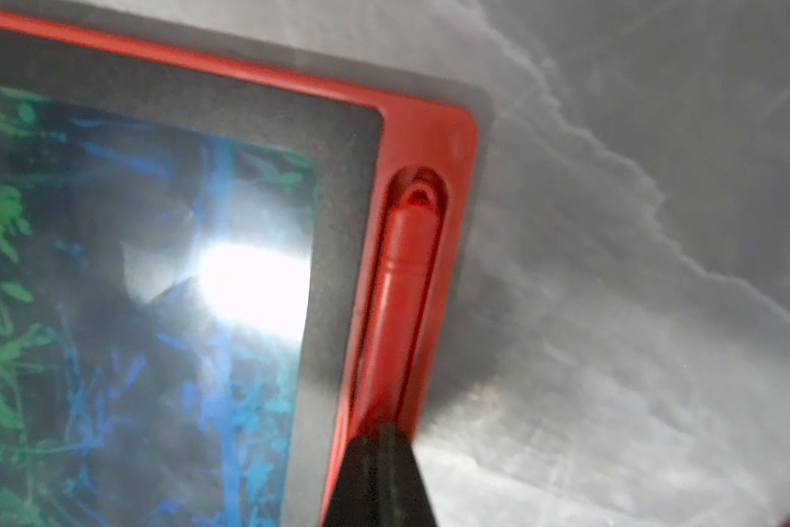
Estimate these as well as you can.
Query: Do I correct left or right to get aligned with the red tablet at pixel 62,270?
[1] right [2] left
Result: [2]
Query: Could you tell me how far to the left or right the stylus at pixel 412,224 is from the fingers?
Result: 0.9 cm right.
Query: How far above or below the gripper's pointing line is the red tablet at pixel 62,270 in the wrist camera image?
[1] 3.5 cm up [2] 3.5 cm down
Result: [1]
